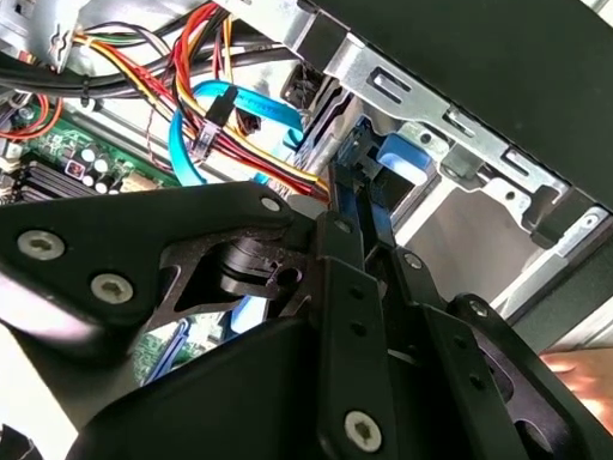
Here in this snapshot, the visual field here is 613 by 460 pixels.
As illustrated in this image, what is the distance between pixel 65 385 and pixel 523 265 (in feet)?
0.483

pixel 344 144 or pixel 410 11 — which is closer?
pixel 410 11

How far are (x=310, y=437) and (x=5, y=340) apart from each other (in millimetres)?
45

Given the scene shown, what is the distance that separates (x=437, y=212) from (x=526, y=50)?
0.570 feet

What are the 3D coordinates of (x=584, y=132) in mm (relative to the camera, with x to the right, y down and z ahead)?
(76, -27, 128)

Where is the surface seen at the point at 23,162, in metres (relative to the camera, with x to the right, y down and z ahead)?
(-0.178, -0.042, 0.298)

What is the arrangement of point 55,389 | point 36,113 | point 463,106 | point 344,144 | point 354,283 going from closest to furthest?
point 55,389, point 354,283, point 463,106, point 344,144, point 36,113

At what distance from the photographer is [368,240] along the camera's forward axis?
0.136 meters

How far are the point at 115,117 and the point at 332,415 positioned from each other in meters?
0.284

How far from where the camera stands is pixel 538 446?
0.096 metres

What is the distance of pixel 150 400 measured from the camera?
0.064m

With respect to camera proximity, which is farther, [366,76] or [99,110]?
[99,110]

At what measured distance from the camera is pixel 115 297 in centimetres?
6.9

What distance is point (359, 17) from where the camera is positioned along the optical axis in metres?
0.115

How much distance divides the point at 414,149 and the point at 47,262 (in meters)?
0.111

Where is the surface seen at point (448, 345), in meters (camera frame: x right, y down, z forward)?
(0.028, 0.023, 0.093)

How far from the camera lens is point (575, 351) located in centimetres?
39.8

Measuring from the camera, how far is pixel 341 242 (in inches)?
4.49

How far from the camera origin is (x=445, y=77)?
12.1cm

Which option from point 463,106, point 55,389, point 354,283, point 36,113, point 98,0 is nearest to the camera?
point 55,389

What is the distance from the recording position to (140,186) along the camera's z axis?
0.307 m

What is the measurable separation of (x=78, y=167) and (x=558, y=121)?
275 mm
